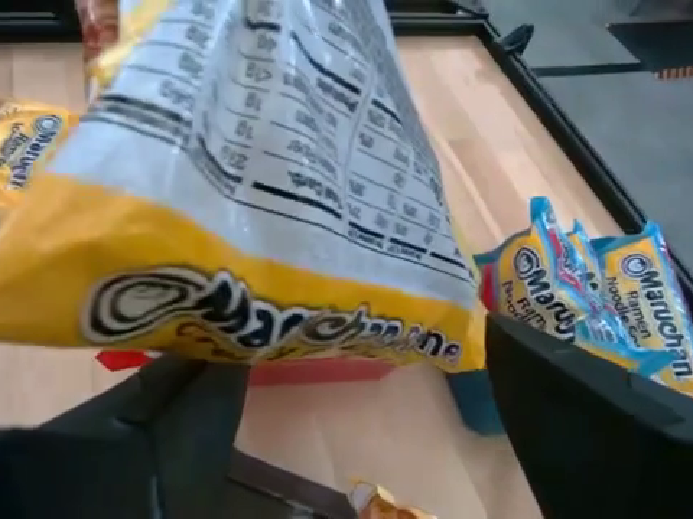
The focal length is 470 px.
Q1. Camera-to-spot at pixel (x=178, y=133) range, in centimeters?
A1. Around 7.4 centimeters.

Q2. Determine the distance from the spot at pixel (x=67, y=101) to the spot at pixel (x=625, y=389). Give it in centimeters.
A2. 50.2 centimeters

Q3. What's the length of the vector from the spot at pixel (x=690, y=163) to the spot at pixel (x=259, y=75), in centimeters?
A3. Somewhere around 249.6 centimeters.

